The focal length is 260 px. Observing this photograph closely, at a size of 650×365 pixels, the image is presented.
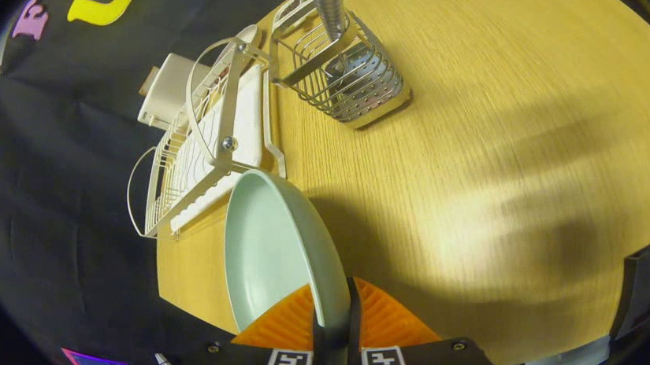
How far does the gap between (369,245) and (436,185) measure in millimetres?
71

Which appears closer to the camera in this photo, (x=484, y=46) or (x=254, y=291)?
(x=484, y=46)

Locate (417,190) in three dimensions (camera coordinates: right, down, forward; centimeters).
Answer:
(6.5, 0.7, 17.4)

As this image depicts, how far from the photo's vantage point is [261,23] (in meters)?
0.546

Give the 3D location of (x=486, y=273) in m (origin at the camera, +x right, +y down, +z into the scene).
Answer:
(0.096, 0.063, 0.124)

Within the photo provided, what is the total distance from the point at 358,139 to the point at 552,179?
6.42 inches

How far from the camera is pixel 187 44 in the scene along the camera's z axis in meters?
0.656

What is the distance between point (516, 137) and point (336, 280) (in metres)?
0.149

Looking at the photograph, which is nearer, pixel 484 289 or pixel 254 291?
pixel 484 289

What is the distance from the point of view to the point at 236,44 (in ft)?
1.057

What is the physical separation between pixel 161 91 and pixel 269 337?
0.636 meters

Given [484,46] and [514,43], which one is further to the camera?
[484,46]

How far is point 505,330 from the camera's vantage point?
10.0 centimetres

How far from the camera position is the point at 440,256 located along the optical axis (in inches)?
5.82

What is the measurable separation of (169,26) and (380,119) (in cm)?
83.2

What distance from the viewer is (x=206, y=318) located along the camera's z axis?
0.345 metres

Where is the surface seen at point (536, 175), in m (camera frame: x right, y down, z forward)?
(0.128, -0.004, 0.118)

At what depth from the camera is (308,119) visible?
284 millimetres

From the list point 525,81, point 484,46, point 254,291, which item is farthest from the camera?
point 254,291

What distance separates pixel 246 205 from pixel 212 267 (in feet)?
0.642

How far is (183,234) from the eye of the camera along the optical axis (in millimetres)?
480

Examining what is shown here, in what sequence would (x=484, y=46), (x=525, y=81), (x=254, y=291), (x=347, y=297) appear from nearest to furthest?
(x=347, y=297), (x=525, y=81), (x=484, y=46), (x=254, y=291)

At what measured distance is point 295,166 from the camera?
0.275 m
